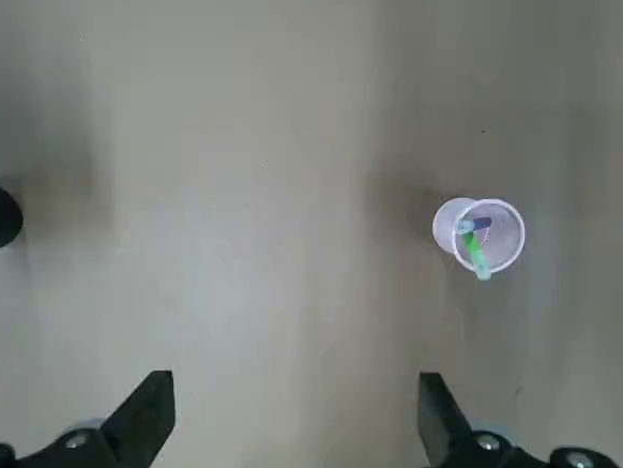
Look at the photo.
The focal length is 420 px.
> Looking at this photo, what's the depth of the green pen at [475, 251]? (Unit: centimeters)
I'd estimate 50.9 centimeters.
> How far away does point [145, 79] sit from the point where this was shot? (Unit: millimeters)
Approximately 563 millimeters.
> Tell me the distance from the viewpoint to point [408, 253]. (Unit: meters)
It's 0.598 meters away.
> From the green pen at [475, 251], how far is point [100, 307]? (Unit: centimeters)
My estimate is 53.3 centimeters.
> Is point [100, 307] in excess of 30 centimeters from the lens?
yes
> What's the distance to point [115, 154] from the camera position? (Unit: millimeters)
The depth is 579 millimeters.
